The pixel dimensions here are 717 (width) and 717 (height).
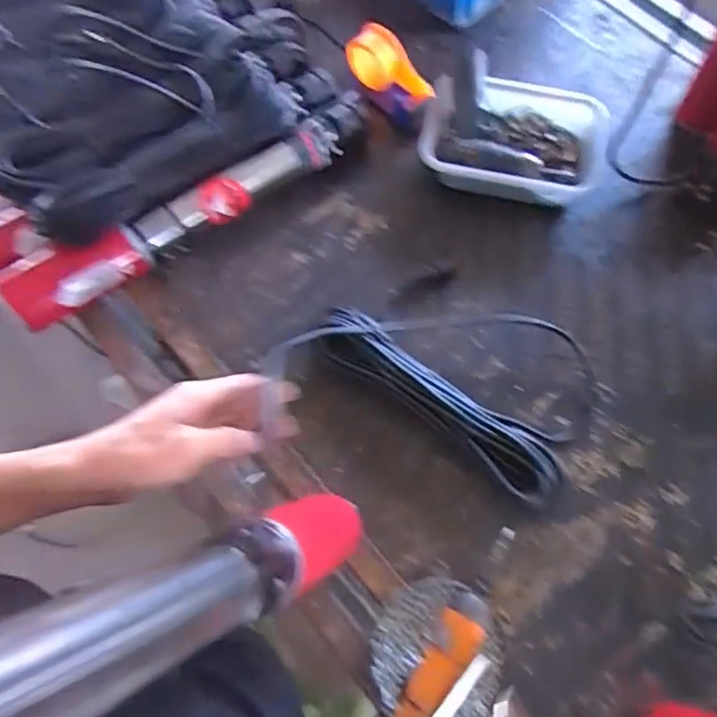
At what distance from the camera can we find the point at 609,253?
75.0 centimetres

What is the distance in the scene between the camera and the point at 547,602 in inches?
22.23

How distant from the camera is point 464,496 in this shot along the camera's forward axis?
617mm

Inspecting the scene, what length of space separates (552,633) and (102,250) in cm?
69.3

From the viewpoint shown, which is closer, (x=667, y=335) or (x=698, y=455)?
(x=698, y=455)

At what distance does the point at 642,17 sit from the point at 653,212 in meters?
0.428

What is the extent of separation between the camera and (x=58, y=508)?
388 mm

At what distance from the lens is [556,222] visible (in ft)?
2.506

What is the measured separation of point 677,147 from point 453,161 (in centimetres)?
37.7

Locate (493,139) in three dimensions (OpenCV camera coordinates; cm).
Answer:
(19.8, -31.5, 77.6)

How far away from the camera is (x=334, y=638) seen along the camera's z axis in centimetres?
57.9

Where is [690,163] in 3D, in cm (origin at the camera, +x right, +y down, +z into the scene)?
(50.7, -29.7, 77.8)

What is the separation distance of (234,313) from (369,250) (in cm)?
20.1

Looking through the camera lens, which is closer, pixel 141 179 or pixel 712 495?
pixel 712 495

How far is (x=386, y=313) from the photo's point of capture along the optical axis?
74.0cm

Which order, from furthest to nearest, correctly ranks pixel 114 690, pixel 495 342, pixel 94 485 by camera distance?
pixel 495 342
pixel 94 485
pixel 114 690

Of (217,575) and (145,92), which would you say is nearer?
(217,575)

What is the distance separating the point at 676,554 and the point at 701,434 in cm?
15.8

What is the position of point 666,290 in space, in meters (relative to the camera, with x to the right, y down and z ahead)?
(0.440, -0.096, 0.723)

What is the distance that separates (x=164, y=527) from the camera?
0.590 m

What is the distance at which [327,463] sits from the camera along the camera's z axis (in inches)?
25.04

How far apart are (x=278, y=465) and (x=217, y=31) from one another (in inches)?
24.56

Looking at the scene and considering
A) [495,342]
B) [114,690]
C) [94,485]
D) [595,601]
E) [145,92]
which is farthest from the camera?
[145,92]
